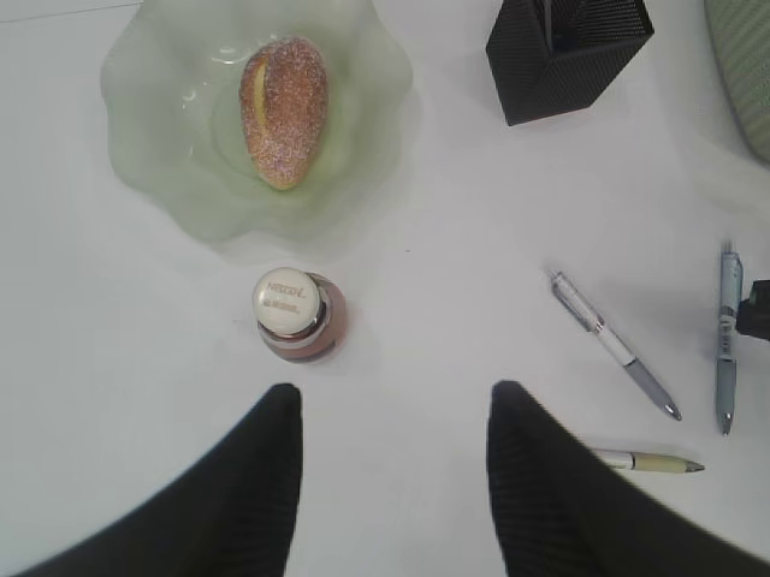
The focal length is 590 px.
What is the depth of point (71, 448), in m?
0.430
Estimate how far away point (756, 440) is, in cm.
44.8
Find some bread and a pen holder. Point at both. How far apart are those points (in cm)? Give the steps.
Bread: at (284, 90), depth ≈ 41.1 cm
Pen holder: at (544, 77), depth ≈ 40.3 cm
Gap across the image ≈ 17.8 cm
Depth gap = 41.1 − 40.3 = 0.8 cm
Straight-line distance = √(gap across the image² + depth gap²) = √(17.8² + 0.8²) = 17.8 cm
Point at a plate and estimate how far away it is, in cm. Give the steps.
Position in the image: (172, 71)
Edges: (108, 121), (392, 121)
Span in pixels = 392 − 108 = 284 px
Actual span ≈ 20.0 cm
Distance from the camera = focal length × actual span ÷ span in pixels = 590 × 20.0 ÷ 284 = 41.5 cm
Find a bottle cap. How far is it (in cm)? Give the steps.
Position in the image: (286, 297)
Edges: (253, 302), (320, 302)
Span in pixels = 320 − 253 = 67 px
Actual span ≈ 3.2 cm
Distance from the camera = focal length × actual span ÷ span in pixels = 590 × 3.2 ÷ 67 = 28.2 cm
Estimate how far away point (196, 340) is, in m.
0.446
